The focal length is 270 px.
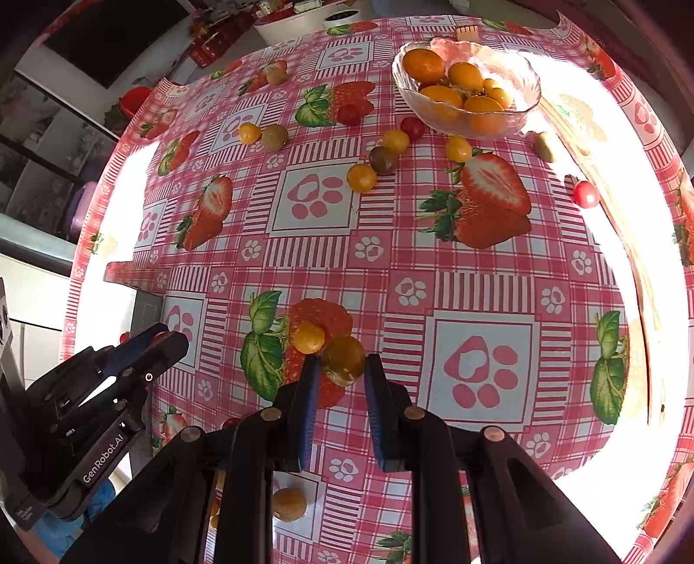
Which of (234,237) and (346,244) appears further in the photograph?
(234,237)

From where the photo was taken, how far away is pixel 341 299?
0.17 meters

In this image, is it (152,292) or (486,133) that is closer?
(486,133)

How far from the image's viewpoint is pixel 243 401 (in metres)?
0.18

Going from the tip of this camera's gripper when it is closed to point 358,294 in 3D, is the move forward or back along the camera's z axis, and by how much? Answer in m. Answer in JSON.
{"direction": "forward", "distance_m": 0.042}

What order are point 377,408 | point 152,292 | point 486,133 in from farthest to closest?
point 152,292, point 486,133, point 377,408

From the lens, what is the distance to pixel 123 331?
0.25 m

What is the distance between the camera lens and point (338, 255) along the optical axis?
18.2 centimetres

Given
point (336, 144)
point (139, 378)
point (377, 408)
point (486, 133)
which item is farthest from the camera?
point (336, 144)

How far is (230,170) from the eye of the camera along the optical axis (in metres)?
0.24

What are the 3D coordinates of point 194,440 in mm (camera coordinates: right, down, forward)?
(-42, 41, 60)

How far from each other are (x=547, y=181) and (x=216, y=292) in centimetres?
28.4

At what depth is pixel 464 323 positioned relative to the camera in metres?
0.15

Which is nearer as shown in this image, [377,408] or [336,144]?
[377,408]

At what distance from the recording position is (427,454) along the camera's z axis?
0.06 m

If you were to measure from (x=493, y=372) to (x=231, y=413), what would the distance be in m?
0.19

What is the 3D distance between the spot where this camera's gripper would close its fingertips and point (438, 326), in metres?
0.07

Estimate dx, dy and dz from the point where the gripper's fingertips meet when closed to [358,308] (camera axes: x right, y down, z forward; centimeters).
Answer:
(1.0, -2.9, 4.0)

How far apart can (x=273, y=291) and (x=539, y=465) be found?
0.737 feet

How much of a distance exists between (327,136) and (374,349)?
0.19 m

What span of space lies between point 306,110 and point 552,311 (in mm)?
283

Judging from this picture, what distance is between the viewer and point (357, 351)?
0.11 meters

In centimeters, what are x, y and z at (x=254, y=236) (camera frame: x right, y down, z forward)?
(-7.1, -4.9, 20.9)

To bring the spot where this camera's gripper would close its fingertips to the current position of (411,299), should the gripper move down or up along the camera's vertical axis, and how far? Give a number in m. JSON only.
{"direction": "up", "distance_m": 0.035}

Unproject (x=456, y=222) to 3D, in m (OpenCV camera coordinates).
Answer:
(0.077, -0.049, 0.161)

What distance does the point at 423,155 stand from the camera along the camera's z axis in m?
0.18

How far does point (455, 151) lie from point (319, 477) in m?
0.25
